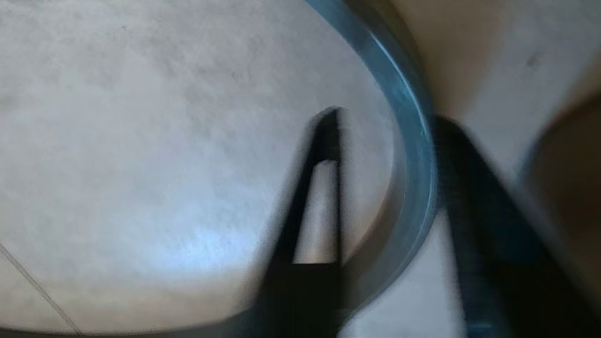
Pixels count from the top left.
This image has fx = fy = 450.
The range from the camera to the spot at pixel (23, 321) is 22.6cm.
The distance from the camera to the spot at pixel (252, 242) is 20.1cm.
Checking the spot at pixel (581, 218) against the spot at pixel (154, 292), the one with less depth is the spot at pixel (581, 218).
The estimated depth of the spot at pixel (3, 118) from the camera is 14.5cm.
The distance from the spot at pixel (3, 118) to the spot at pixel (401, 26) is 12.3cm.
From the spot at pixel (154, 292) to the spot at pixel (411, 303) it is 12.8cm.
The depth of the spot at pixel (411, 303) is 23.0cm.
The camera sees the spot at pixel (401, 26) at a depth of 12.1cm.
